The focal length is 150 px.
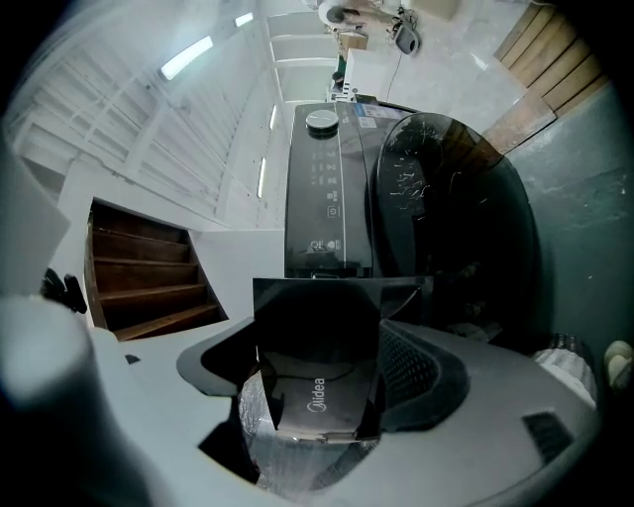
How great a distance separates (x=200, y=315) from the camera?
1.169 meters

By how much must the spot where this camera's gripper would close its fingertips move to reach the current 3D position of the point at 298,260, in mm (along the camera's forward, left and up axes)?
(115, 22, 38)

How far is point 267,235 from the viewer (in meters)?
1.692

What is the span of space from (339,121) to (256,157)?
4251 millimetres

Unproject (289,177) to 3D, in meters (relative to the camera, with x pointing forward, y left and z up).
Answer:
(0.237, 0.048, 0.123)

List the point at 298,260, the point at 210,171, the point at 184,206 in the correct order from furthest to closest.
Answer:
the point at 210,171
the point at 184,206
the point at 298,260

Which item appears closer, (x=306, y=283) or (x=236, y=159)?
(x=306, y=283)

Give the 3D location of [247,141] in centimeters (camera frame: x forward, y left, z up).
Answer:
(286.5, 165.9, 255.4)

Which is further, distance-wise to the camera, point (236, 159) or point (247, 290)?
point (236, 159)

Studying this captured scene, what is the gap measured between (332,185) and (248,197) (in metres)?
3.724

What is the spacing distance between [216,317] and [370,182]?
75.16 inches

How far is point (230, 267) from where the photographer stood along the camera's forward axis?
1587mm

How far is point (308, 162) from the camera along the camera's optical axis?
23.9 cm

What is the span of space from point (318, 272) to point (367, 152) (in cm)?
22.8

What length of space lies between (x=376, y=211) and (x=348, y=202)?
0.047 meters

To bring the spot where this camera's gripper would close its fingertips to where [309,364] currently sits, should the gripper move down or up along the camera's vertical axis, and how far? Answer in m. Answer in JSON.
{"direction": "down", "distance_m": 0.018}

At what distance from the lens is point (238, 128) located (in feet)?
8.191

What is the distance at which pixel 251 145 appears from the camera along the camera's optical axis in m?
3.086

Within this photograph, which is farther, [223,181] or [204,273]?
[223,181]

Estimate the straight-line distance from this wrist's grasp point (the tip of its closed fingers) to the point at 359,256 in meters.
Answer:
0.138

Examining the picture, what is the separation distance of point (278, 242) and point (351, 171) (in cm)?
153.2

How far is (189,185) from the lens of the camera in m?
1.617

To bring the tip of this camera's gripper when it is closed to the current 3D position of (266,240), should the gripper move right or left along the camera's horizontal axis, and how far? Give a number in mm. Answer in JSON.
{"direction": "left", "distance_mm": 585}

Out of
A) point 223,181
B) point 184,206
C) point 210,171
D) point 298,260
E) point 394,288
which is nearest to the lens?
point 394,288

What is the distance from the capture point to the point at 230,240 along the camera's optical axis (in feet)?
5.444

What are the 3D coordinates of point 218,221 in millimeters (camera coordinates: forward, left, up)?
(2074, 1554, 455)

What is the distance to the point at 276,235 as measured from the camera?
1.696 metres
